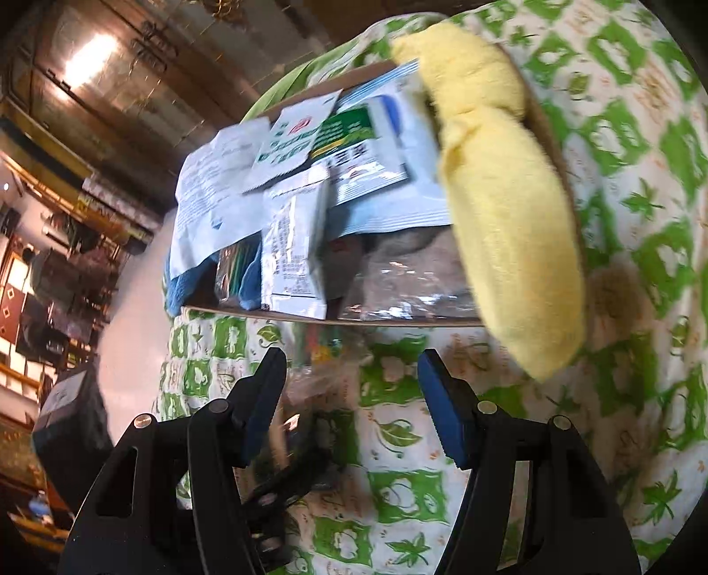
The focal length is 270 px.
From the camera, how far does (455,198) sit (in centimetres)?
10.9

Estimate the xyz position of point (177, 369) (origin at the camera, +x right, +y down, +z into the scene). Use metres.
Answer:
(-0.181, 0.085, 0.238)

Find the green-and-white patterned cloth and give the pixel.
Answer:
(619, 186)

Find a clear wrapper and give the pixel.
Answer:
(319,381)

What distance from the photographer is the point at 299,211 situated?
0.148 meters

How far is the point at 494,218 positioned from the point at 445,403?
0.071 metres

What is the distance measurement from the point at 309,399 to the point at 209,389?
0.354 ft

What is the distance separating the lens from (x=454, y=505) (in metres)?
0.102

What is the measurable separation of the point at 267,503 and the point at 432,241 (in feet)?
0.463

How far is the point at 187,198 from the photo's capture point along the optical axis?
0.192 metres

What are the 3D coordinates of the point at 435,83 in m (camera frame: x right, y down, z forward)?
(0.051, -0.122, 0.123)

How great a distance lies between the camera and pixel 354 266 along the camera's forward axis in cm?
15.0

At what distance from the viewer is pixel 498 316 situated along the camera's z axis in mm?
91

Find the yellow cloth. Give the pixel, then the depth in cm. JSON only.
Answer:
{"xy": [505, 212], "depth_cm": 9.0}

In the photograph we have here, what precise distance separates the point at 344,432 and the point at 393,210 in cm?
12.7

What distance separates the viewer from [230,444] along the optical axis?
0.212 feet

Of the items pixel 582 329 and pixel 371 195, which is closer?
pixel 582 329

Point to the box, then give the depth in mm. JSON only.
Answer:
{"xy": [310, 315], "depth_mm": 146}

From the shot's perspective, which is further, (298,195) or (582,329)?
(298,195)

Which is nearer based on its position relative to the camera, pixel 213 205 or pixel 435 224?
pixel 435 224

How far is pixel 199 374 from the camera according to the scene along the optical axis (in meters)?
0.219
